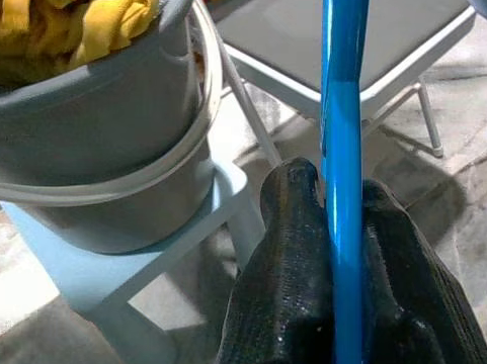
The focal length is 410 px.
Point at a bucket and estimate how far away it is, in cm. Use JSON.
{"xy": [97, 148], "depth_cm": 37.1}
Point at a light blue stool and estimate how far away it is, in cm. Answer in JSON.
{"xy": [97, 284], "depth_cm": 54.2}
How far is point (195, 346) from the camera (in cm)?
77.3
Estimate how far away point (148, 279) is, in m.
0.576
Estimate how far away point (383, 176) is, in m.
0.969
